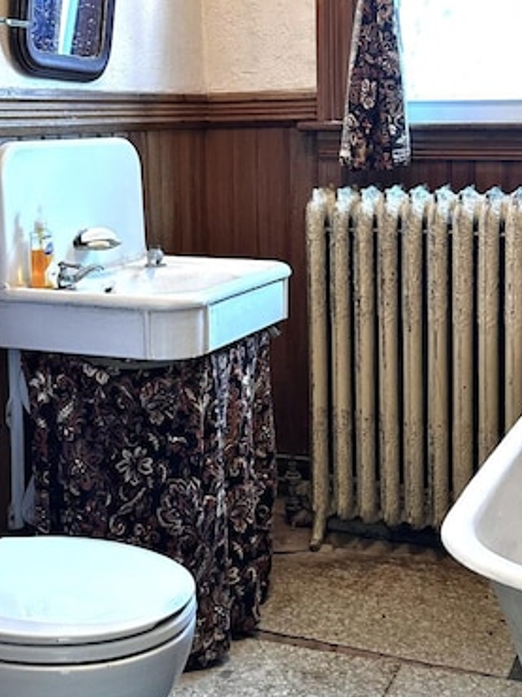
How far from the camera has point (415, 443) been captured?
2942 mm

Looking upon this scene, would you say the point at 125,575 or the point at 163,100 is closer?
the point at 125,575

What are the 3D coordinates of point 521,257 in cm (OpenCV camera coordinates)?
(66, -23, 276)

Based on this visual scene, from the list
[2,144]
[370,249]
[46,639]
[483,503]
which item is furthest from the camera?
[370,249]

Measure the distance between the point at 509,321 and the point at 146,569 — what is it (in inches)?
53.7

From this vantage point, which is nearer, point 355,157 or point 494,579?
point 494,579

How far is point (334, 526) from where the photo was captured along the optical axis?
317 centimetres

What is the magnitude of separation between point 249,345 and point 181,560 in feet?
1.65

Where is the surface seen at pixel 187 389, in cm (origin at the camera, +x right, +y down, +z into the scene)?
(-15, 8, 227)

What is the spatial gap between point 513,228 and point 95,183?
3.47ft

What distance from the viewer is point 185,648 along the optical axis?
1.70 meters

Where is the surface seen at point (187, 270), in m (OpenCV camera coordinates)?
(-0.18, -0.19, 2.68)

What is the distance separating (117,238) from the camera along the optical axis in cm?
272

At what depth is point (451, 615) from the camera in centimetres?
266

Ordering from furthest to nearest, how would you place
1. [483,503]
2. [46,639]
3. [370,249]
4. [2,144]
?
[370,249]
[2,144]
[483,503]
[46,639]

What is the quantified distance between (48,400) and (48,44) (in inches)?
32.6

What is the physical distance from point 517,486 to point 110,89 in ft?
4.78

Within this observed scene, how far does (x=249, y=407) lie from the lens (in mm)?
2534

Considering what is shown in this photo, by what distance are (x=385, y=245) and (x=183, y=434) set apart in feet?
2.89

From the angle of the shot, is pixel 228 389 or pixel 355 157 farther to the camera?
pixel 355 157

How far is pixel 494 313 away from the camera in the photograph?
9.25 ft

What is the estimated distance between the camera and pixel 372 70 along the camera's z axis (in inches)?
114

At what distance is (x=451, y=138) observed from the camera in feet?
9.85
